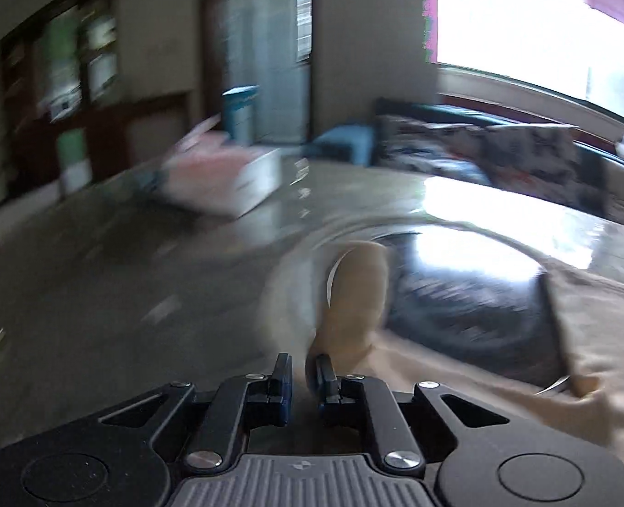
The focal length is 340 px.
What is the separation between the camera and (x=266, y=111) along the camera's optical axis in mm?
4143

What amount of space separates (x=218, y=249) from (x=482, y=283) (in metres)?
0.248

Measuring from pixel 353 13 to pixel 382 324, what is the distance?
83.18 inches

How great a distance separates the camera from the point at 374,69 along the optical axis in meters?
1.840

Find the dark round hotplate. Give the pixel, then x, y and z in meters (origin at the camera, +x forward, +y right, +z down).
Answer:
[461, 305], at (0.254, 0.121, 0.040)

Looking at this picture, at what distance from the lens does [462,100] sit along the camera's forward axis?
1.995 meters

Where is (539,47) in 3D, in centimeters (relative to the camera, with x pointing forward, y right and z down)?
(193.3, 185.1, -172.7)

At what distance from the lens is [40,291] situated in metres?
0.249

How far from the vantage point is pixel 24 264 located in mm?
292

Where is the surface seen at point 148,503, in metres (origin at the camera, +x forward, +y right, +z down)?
(0.040, -0.027, 0.041)

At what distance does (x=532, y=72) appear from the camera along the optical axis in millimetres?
2069

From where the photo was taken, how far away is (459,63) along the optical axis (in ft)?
7.397

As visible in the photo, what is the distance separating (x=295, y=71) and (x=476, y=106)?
2.531 metres

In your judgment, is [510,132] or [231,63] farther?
[231,63]

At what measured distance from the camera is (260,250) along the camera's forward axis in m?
0.318

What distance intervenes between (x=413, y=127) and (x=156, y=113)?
70.86 inches

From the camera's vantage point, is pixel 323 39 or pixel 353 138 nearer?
pixel 353 138

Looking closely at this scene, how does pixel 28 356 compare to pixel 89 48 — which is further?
pixel 89 48
